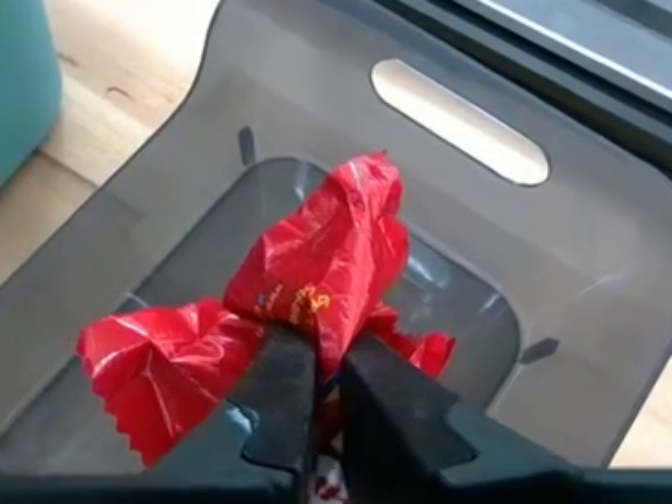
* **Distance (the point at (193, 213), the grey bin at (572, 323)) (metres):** 0.14
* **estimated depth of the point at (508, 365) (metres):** 0.21
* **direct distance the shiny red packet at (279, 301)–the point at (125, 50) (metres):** 0.19
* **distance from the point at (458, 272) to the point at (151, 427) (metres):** 0.14
